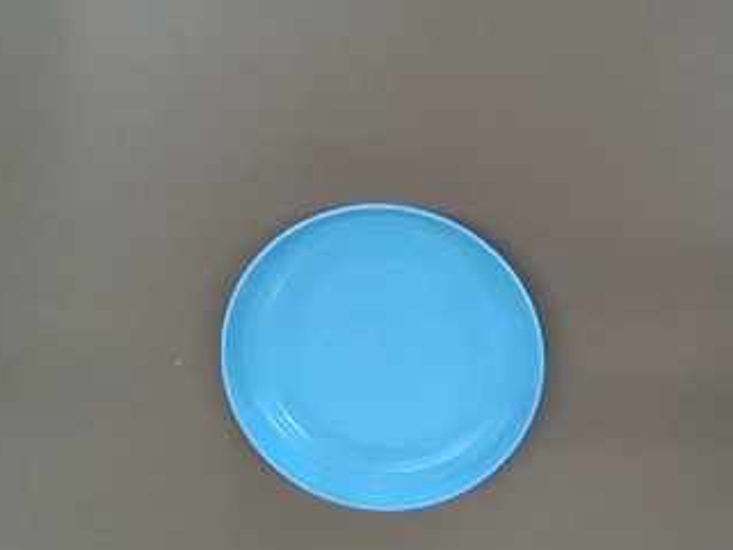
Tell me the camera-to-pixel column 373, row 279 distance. About 55.1cm.
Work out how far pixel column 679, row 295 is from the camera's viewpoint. About 53.3cm.
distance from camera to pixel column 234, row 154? About 55.1cm.
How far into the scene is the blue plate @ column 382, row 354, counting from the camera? About 56.2cm.
